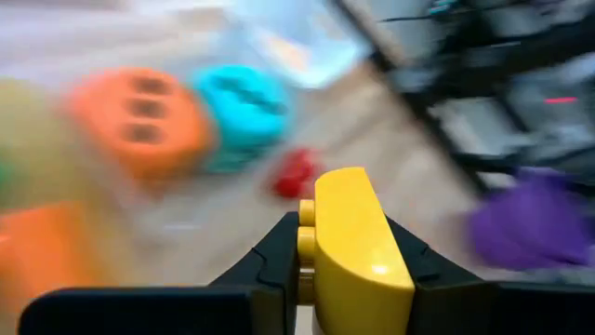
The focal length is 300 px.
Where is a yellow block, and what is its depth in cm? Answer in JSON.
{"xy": [358, 251], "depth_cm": 6.8}
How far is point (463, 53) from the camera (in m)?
0.527
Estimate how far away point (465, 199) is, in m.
0.587
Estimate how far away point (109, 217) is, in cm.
24.7
